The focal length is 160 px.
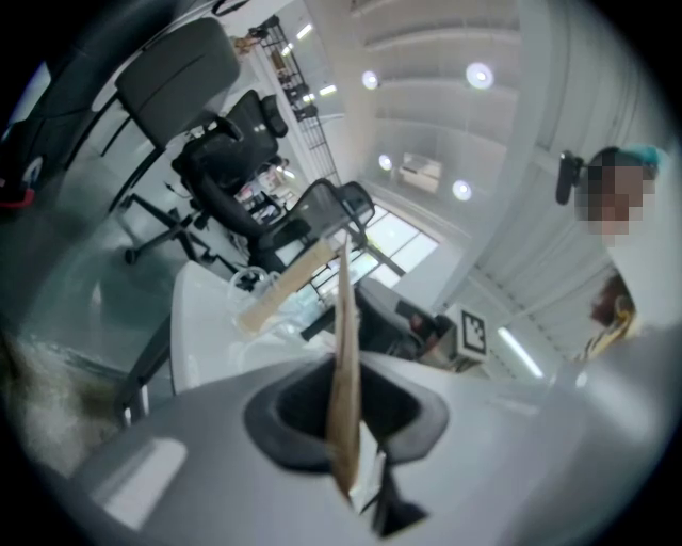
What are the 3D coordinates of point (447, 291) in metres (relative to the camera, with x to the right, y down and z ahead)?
(2.093, 0.384, 2.871)

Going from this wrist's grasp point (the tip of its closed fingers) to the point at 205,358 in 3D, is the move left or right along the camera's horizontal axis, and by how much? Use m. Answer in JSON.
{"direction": "left", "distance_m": 0.160}

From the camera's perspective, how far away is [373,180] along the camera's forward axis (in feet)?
19.430

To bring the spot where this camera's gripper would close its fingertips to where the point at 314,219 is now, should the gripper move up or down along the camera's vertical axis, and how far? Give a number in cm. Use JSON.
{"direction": "up", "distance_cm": 37.9}

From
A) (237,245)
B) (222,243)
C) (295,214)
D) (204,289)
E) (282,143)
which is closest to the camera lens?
(204,289)

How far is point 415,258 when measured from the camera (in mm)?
4811

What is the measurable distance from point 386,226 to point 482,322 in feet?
19.336

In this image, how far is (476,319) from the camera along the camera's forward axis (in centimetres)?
17.1

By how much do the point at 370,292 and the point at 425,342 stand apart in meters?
0.087

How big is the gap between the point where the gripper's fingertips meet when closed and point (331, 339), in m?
0.612

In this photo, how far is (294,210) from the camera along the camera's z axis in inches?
36.18

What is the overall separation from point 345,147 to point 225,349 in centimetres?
657.6

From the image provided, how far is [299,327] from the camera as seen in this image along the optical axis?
45.2 centimetres

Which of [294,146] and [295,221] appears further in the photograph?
[294,146]

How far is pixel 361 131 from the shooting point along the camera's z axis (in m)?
4.630

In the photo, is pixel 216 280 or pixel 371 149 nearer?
pixel 216 280

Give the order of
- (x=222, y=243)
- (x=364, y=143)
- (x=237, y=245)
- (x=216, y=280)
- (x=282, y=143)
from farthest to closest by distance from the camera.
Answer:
(x=364, y=143)
(x=282, y=143)
(x=237, y=245)
(x=222, y=243)
(x=216, y=280)

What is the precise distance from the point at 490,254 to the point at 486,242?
0.457m

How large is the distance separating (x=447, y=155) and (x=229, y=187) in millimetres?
5250

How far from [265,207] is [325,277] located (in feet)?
13.671

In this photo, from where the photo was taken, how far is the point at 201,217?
0.620m

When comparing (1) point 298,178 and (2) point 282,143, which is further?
(1) point 298,178

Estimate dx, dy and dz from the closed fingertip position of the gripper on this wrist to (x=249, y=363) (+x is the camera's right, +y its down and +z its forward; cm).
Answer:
(-15.0, 8.6, 9.8)

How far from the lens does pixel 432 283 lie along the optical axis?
13.381ft

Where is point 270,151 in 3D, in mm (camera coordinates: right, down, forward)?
(-530, -886, 955)

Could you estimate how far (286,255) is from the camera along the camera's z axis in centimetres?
89.2

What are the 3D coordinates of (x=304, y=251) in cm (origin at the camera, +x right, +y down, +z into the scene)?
(-22.3, -12.5, 91.7)
